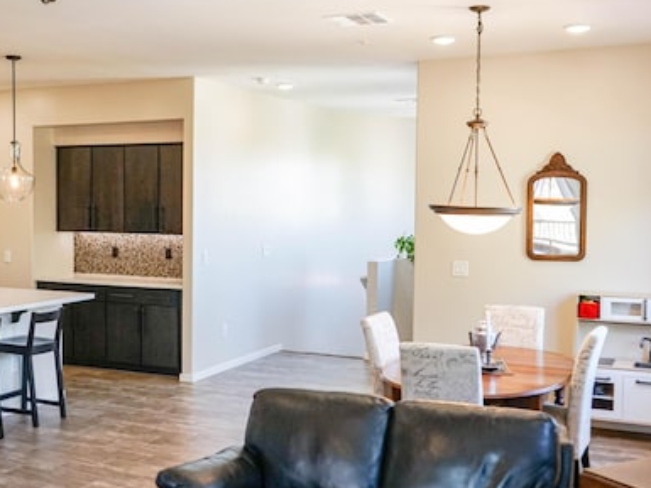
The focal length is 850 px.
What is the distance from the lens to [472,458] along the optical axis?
3.28 meters

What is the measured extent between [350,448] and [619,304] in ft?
11.5

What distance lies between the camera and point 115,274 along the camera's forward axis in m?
8.83

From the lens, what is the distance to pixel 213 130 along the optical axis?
26.1ft

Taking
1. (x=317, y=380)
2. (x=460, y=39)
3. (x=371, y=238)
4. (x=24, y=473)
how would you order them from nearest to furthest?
(x=24, y=473)
(x=460, y=39)
(x=317, y=380)
(x=371, y=238)

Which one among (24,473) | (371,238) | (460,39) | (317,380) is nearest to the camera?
(24,473)

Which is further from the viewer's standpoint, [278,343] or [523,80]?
[278,343]

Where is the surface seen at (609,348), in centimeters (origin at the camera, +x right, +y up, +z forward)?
(206, -76, 640)

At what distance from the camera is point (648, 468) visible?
3250 mm

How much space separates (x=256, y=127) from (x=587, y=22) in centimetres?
403

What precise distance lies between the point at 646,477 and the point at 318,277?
710 cm

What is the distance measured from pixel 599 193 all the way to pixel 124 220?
4494mm

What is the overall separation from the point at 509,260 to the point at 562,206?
1.82ft

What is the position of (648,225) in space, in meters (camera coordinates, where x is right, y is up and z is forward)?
(2.30, 0.13, 6.31)

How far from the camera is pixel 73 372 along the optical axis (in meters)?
8.09

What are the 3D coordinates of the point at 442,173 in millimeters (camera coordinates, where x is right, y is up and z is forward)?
(910, 559, 6788)

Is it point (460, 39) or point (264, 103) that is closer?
point (460, 39)

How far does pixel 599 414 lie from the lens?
20.4 feet

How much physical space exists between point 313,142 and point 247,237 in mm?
1834

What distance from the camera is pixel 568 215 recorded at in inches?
255

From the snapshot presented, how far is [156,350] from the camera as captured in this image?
8.01 meters

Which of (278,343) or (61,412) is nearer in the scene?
(61,412)

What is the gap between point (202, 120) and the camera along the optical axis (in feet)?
25.5
